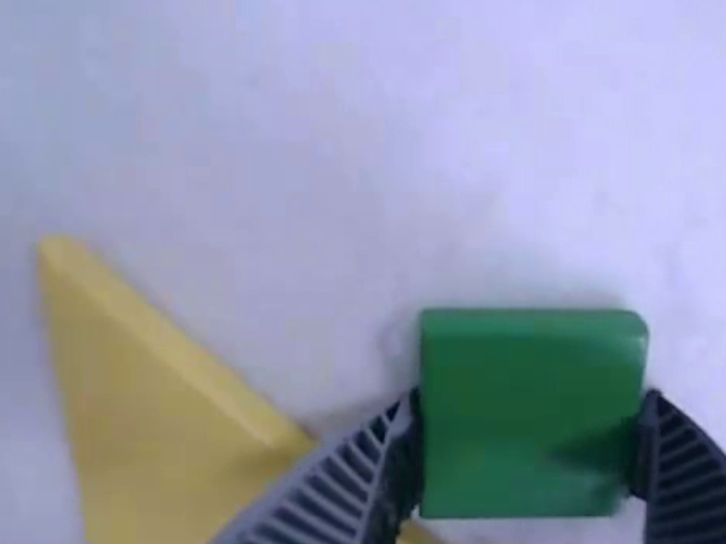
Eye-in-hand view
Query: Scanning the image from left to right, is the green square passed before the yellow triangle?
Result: no
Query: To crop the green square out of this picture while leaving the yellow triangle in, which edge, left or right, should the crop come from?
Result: right
